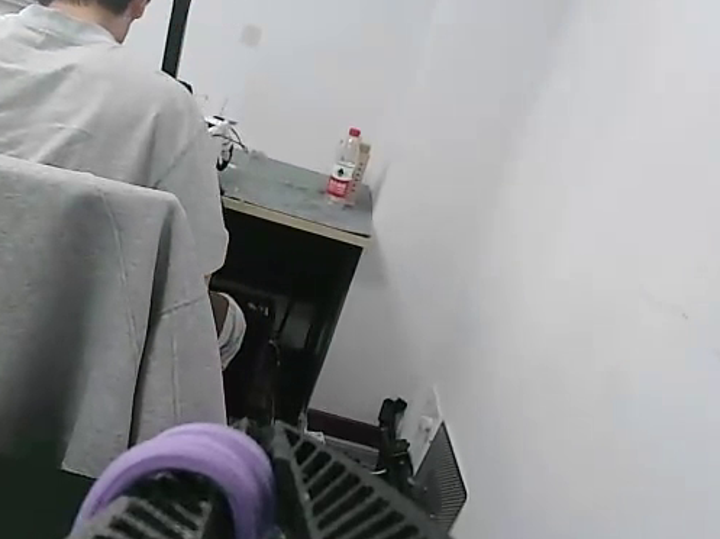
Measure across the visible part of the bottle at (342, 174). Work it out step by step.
Physical size ≈ 20.3 cm
Opposite edges: (335, 200), (356, 130)
Size in pixels = √((356 − 335)² + (200 − 130)²) = 73 px
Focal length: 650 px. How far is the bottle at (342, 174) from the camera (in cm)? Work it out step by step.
Distance = focal length × physical size / size in pixels = 650 × 20.3 / 73 = 180.8 cm
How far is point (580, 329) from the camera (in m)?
1.044
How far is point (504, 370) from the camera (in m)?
1.304
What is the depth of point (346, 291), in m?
1.913
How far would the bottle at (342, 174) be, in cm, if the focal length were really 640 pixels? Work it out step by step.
Distance = focal length × physical size / size in pixels = 640 × 20.3 / 73 = 178.0 cm
